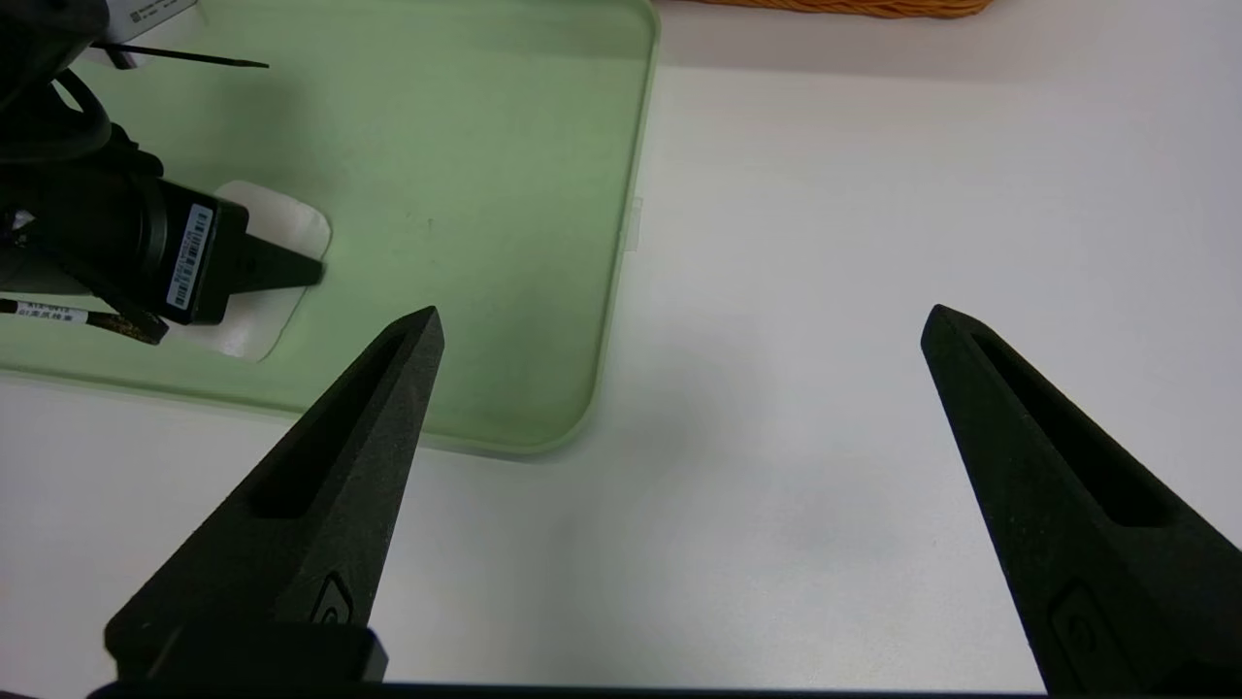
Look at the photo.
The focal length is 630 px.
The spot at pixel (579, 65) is 0 mm above the table.
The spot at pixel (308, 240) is 19 mm above the table.
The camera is 296 mm above the table.
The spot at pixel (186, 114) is 0 mm above the table.
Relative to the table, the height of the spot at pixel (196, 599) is 235 mm.
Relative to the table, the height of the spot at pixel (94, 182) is 108 mm.
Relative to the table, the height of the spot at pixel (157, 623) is 237 mm.
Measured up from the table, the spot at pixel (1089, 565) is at 220 mm.
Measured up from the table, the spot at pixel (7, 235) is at 121 mm.
